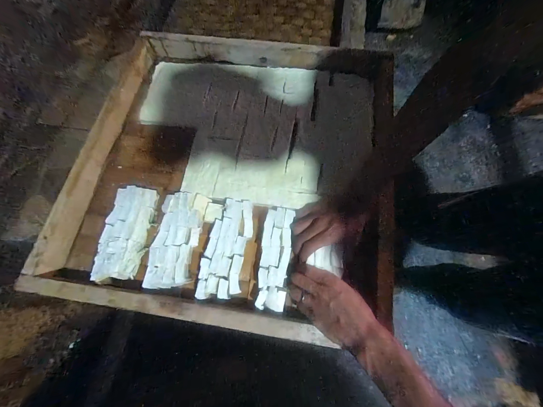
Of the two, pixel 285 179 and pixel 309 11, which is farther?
pixel 309 11

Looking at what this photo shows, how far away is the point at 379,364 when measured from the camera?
0.913ft

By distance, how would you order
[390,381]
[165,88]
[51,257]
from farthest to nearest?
[165,88] → [51,257] → [390,381]

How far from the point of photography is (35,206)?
1.921 ft

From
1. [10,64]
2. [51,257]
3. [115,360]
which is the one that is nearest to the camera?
[51,257]

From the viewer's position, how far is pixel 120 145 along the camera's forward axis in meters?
0.534

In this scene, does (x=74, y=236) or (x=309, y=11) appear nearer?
(x=74, y=236)

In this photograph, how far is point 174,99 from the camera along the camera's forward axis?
1.799 ft

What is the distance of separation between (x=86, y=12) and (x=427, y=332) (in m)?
1.635

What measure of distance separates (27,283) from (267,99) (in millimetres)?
558

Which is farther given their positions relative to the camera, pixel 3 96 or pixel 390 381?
pixel 3 96

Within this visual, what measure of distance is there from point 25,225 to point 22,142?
24.6cm

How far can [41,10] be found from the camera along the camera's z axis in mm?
695

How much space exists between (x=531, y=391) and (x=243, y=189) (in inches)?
51.25

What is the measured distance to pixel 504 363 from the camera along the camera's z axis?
0.894 meters

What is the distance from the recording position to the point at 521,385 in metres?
0.874

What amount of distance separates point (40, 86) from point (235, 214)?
722mm

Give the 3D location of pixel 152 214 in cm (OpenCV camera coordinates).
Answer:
(-23.0, 2.1, 45.5)

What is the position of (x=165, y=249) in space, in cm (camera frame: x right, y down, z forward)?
(-18.8, 8.3, 41.7)

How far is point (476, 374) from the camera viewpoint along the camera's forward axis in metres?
0.888

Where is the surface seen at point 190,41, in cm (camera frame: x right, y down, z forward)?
(-19.7, -39.4, 57.1)

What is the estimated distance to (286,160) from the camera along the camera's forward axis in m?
0.480

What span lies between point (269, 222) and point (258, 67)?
387mm
